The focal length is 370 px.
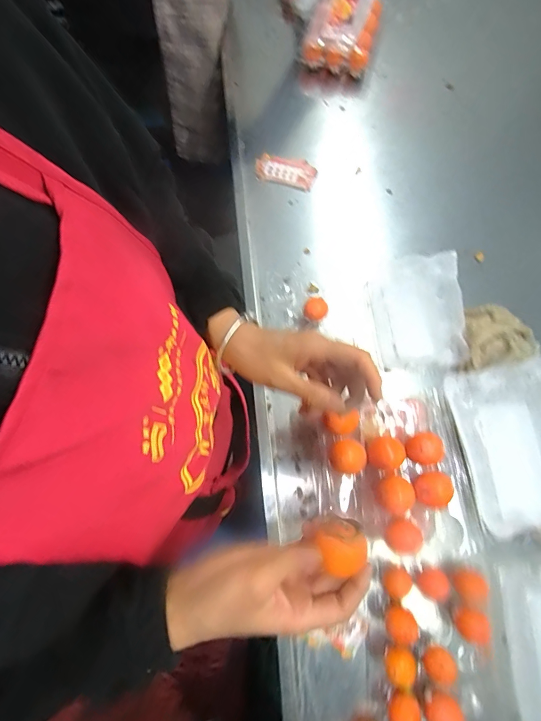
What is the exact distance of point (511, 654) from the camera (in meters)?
0.518

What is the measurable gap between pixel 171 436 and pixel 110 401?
63mm

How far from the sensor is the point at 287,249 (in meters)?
0.669

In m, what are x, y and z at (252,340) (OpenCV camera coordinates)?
(-0.018, -0.019, 0.347)

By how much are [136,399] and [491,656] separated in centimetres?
63.2

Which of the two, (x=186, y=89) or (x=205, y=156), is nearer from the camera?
(x=186, y=89)

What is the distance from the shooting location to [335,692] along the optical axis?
47.5cm

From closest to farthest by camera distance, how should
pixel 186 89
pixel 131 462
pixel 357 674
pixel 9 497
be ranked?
pixel 9 497 → pixel 131 462 → pixel 357 674 → pixel 186 89

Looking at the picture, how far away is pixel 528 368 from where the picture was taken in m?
0.459

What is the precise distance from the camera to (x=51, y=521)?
7.07 inches

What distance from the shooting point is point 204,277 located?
0.356 m

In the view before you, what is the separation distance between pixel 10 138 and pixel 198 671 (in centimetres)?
101.4

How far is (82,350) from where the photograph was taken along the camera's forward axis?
190 mm

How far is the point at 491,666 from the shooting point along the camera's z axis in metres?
0.515

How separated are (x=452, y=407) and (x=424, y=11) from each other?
3.228 feet

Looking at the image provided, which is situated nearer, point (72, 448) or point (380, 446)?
point (72, 448)

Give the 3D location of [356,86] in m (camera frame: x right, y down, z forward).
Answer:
(0.178, -0.574, 0.783)

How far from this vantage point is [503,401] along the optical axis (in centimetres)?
46.0

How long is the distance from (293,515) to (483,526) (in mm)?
248

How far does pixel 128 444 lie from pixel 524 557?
0.613 meters

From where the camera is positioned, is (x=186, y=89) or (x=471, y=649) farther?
(x=186, y=89)

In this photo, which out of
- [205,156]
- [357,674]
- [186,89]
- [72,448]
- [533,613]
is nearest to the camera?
[72,448]

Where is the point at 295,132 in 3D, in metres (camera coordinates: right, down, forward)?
(0.054, -0.494, 0.805)
